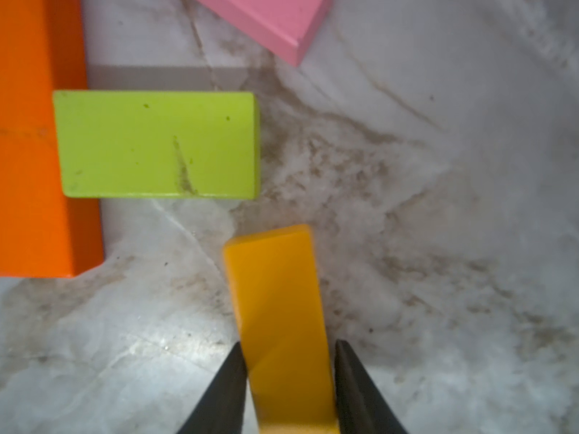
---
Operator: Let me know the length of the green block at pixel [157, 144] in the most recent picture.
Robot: 6.1cm
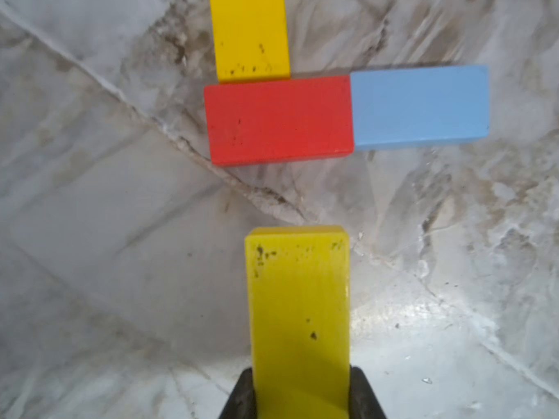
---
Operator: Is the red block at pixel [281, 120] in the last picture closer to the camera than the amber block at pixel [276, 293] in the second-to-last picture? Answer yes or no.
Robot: no
